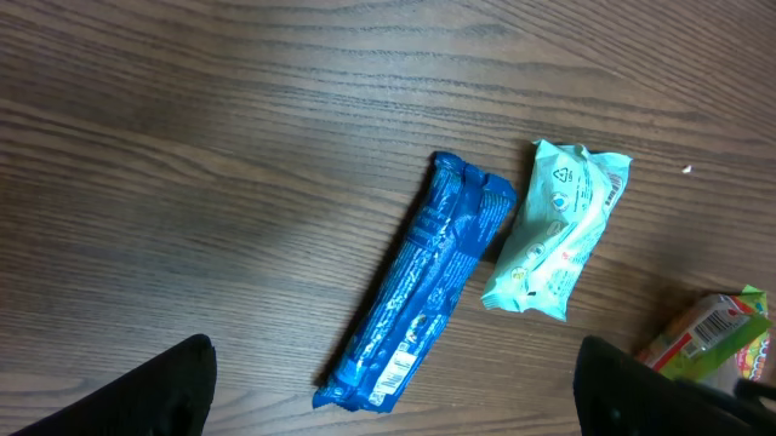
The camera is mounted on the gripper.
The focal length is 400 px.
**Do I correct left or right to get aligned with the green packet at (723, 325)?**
Right

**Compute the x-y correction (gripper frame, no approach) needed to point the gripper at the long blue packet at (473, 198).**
Right by 5.3 cm; down by 2.6 cm

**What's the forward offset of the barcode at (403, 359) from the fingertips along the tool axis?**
12.9 cm

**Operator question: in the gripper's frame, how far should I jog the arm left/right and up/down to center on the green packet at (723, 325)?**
Right by 29.1 cm; down by 16.1 cm

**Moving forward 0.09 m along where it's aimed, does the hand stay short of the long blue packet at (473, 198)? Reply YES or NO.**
YES

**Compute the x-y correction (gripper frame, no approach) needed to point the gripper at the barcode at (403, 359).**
Right by 0.9 cm; down by 13.3 cm

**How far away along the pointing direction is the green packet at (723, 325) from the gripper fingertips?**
19.5 cm

